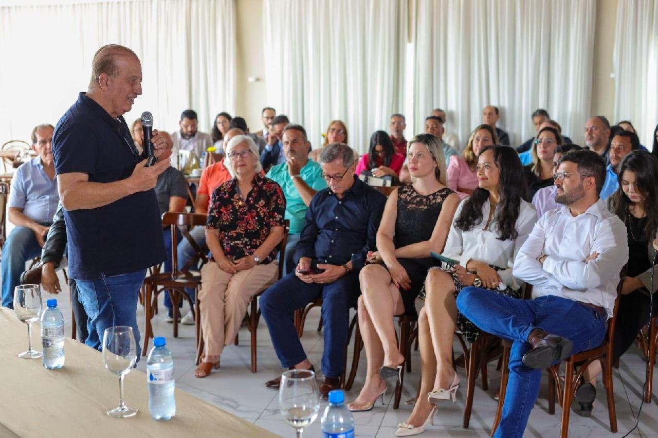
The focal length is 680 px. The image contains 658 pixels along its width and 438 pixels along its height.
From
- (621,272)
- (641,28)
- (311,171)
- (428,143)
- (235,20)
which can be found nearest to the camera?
(621,272)

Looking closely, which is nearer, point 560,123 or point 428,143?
point 428,143

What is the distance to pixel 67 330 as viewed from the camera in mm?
4004

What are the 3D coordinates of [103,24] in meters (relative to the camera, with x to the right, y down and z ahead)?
(-3.12, -2.69, 9.46)

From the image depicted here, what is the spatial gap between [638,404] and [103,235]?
2272 mm

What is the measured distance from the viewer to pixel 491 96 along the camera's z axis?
303 inches

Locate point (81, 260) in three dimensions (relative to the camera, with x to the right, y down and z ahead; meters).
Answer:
(-0.79, 0.13, 2.18)

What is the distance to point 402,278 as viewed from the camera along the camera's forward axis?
3.05 m

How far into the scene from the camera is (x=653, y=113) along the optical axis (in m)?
6.99

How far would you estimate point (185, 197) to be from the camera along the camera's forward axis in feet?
14.4

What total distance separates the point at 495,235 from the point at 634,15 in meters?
5.16

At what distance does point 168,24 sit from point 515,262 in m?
7.55

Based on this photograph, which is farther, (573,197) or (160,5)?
(160,5)

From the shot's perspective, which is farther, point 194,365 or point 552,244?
point 194,365

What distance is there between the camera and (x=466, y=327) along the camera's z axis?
277 centimetres

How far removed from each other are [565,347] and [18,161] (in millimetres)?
5896

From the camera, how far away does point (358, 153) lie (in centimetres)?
843

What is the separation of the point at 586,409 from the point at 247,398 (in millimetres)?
1426

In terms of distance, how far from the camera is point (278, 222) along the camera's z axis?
3529 mm

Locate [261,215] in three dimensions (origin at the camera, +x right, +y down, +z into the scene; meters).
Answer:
(-0.35, -0.02, 3.52)

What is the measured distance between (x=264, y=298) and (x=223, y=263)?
353 millimetres

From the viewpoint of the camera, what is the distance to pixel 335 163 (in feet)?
11.1

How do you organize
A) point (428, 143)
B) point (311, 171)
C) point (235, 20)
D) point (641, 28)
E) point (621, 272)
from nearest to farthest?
1. point (621, 272)
2. point (428, 143)
3. point (311, 171)
4. point (641, 28)
5. point (235, 20)
